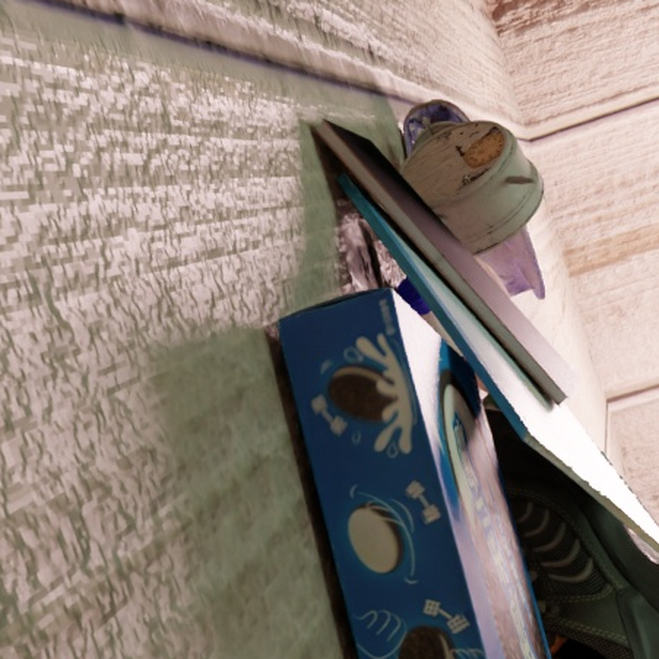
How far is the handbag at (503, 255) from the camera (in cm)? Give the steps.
Opposite edges: (420, 102), (520, 294)
Real size ≈ 17.9 cm
Apparent size = sqrt((520 - 420)^2 + (294 - 102)^2) = 216 px
Focal length ≈ 1340 px
Distance = focal length * real size / apparent size = 1340 * 17.9 / 216 = 111.0 cm
